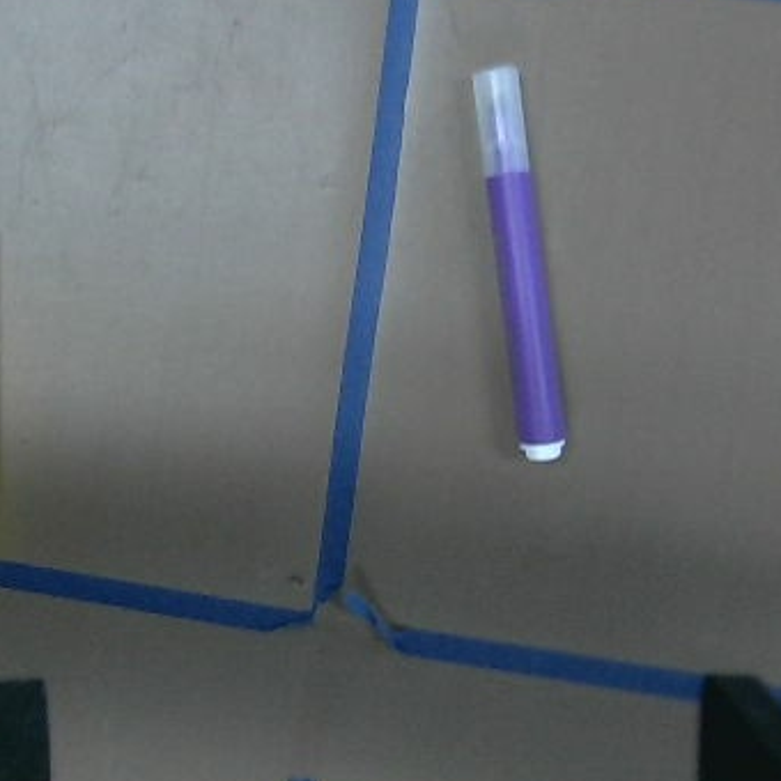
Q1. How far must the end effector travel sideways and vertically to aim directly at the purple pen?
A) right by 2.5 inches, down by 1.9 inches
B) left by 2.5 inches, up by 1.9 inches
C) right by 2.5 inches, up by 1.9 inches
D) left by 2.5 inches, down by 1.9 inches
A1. C

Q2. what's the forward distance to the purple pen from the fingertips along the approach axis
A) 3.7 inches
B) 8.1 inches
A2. B

